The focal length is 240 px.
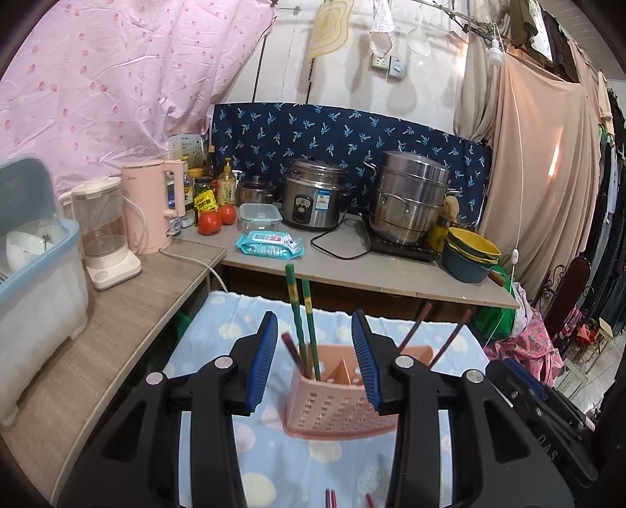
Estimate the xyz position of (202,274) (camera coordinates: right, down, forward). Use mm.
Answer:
(-261, 48, 520)

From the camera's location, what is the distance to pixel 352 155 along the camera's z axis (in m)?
1.048

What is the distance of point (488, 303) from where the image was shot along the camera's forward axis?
0.650 metres

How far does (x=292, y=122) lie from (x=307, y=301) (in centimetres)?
100.7

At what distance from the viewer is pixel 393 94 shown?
992 millimetres

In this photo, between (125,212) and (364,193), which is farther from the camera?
(364,193)

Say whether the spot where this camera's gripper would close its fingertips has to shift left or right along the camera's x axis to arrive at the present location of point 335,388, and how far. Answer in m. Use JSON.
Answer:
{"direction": "right", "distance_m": 0.022}

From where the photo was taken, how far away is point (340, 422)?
25.2 centimetres

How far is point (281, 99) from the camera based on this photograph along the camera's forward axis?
1046 millimetres

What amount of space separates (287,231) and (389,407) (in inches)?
33.56

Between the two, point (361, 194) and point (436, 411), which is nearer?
point (436, 411)

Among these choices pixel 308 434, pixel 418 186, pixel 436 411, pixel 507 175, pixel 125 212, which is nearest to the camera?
pixel 436 411

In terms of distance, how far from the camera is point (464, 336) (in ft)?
1.713

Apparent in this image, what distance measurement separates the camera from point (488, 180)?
93.6 centimetres

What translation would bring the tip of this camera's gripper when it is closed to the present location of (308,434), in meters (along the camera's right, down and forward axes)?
(-0.008, 0.217, 0.135)

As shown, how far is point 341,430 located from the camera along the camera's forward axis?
0.866 feet

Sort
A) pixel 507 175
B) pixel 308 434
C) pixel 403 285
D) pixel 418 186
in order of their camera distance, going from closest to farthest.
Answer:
pixel 308 434 → pixel 403 285 → pixel 418 186 → pixel 507 175

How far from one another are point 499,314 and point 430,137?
86.6 centimetres

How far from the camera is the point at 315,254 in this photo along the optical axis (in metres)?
0.759

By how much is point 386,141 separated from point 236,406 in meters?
1.153

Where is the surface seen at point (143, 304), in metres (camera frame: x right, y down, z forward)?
(-0.337, 0.102, 0.382)

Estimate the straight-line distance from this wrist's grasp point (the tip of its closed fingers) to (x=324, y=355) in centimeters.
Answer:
17.0

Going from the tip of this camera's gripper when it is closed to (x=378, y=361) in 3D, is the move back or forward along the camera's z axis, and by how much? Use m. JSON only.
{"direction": "back", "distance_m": 0.051}

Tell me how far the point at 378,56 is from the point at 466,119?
1.900ft

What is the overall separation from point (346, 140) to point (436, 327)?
874mm

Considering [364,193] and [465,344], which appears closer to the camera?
[465,344]

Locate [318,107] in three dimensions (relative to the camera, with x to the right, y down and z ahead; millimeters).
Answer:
(23, -672, 960)
